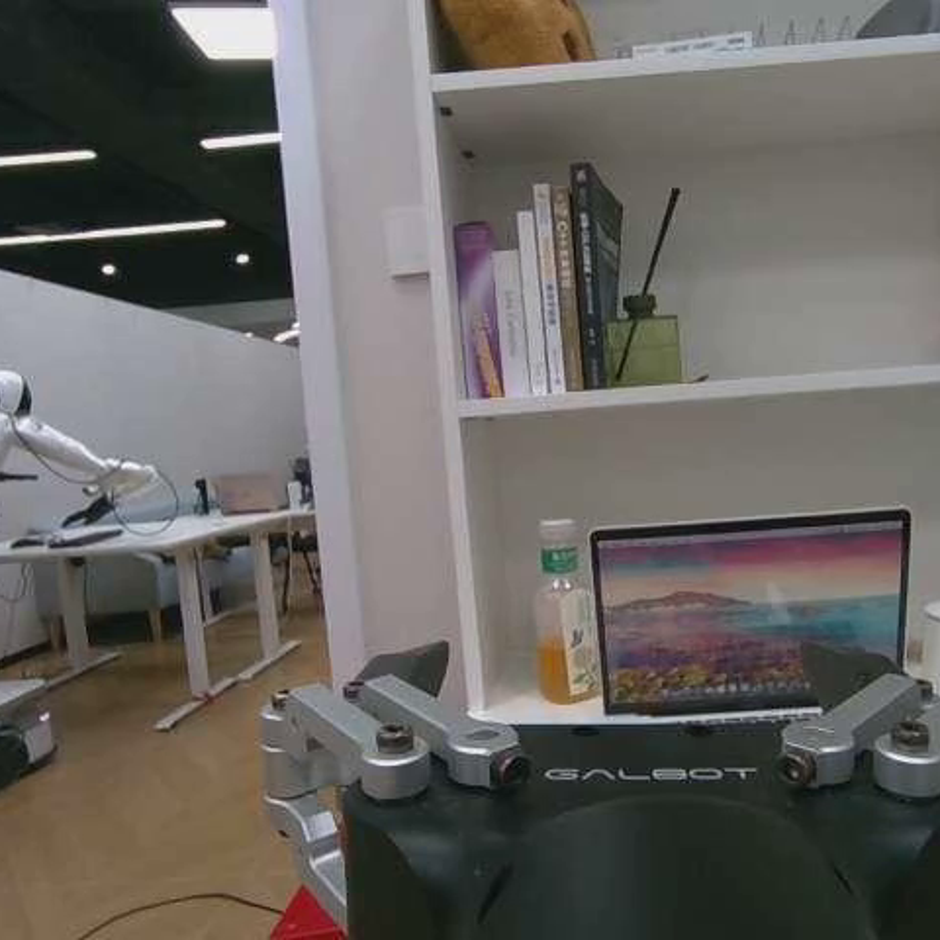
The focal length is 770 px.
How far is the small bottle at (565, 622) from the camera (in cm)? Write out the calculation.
True span ≈ 20.2 cm
Edges: (561, 519), (569, 701)
Span in the image = sqrt((569 - 561)^2 + (701 - 519)^2) = 182 px
Distance = focal length * true span / span in the image = 770 * 20.2 / 182 = 85.5 cm
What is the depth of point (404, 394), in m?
1.081
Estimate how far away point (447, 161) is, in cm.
87.4
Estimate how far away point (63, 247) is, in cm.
620.8
